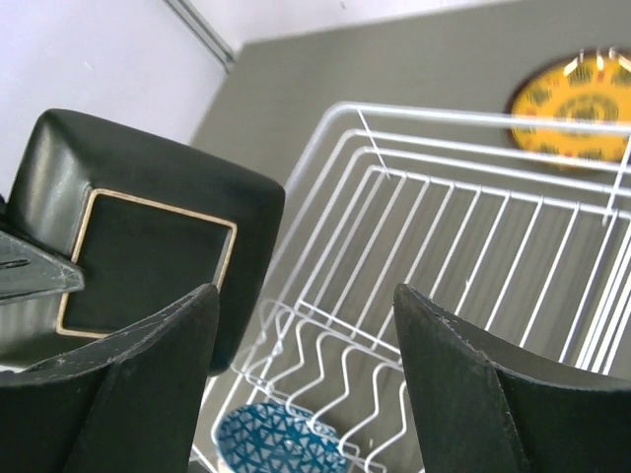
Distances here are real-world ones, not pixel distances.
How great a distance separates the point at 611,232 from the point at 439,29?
0.380 metres

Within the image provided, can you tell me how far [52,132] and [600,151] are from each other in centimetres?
47.1

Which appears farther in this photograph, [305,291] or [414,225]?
[305,291]

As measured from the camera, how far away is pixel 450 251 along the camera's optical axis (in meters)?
0.414

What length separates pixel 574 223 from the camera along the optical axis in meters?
0.368

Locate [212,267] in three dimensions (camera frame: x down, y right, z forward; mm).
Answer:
(22, -79, 298)

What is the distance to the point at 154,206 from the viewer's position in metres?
0.270

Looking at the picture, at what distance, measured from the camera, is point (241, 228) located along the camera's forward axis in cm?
30.1

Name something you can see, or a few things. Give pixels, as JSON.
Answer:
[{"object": "dish rack", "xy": [473, 116]}]

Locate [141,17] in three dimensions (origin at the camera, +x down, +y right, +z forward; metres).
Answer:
(-0.424, -0.332, 0.728)

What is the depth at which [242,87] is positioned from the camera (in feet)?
2.499

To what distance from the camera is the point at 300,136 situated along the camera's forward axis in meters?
0.615

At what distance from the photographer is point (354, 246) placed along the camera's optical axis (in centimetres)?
47.8

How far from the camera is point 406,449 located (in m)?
0.360

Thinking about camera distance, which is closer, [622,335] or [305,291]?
[622,335]

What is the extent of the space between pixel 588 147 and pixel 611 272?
0.437ft

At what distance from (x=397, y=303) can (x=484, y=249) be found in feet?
0.967

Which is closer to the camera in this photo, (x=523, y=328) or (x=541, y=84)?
(x=523, y=328)
